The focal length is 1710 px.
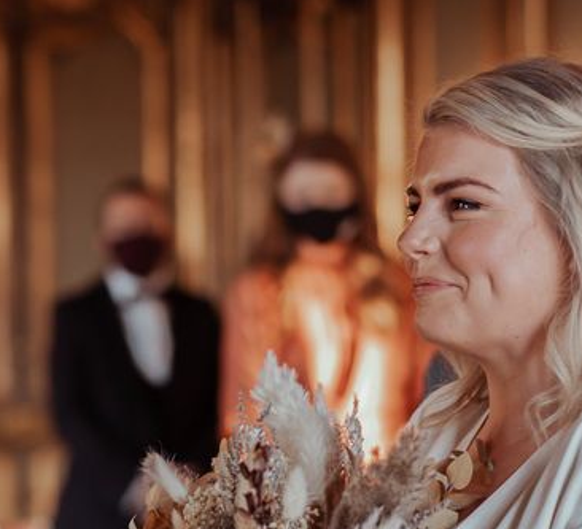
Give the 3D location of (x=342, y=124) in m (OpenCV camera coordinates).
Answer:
(0.24, -0.64, 7.84)

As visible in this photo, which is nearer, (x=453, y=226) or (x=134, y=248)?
(x=453, y=226)

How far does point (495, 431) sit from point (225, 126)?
20.8 feet

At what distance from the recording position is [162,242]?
5.53 meters

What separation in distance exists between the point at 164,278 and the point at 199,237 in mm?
2090

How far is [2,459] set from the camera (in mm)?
8203

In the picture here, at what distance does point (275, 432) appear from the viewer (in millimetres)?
1532

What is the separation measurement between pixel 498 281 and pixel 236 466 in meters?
0.36

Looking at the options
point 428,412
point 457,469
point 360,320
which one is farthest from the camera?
point 360,320

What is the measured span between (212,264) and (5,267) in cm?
102

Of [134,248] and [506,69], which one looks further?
[134,248]

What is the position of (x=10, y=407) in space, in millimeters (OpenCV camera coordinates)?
(-1343, 686, 8246)

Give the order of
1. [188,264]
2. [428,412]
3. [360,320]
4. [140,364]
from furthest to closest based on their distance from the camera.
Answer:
[188,264]
[140,364]
[360,320]
[428,412]

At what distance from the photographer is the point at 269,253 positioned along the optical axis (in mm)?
4456

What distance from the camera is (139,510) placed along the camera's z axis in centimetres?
480

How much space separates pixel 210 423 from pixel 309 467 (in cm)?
383

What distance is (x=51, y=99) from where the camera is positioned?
844 centimetres

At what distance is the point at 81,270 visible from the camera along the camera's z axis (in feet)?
27.5

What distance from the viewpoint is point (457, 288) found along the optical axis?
5.70 ft

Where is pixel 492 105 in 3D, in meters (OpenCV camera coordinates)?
(0.20, -0.16, 1.71)

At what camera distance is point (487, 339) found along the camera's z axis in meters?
1.75

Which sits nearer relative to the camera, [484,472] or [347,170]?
[484,472]

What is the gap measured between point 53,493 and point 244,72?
2224 mm
